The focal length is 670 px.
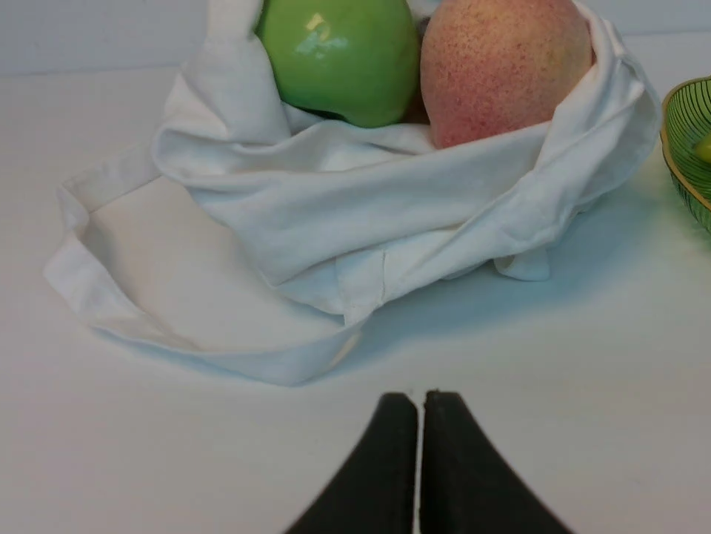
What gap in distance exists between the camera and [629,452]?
261 millimetres

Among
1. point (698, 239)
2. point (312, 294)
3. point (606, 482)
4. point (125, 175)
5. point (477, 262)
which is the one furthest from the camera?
point (125, 175)

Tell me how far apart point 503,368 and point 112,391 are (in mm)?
177

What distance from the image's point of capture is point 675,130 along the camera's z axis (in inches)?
15.29

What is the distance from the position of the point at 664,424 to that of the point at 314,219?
6.65 inches

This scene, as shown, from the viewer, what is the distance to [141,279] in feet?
1.209

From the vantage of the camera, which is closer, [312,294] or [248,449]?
[248,449]

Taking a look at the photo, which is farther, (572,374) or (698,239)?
(698,239)

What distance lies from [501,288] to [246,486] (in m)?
0.157

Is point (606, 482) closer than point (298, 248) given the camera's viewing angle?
Yes

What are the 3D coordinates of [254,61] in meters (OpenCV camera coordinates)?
(-0.040, -0.083, 0.275)

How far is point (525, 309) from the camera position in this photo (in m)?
0.325

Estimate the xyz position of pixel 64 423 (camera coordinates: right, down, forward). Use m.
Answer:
(-0.125, 0.068, 0.300)

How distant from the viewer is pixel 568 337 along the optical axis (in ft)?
1.016

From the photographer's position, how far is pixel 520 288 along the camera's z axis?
33.7 cm

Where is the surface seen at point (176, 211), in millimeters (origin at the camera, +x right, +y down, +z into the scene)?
(-108, -33, 415)

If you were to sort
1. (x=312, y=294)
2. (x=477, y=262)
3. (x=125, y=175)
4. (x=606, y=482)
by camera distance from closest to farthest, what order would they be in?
1. (x=606, y=482)
2. (x=477, y=262)
3. (x=312, y=294)
4. (x=125, y=175)

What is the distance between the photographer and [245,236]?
287 mm

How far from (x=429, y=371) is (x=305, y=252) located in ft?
0.256

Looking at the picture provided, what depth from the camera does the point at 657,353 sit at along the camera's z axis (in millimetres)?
298

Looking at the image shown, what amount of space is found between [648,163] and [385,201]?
8.75 inches

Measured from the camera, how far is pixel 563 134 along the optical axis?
0.272 m

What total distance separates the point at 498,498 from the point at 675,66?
1.719ft
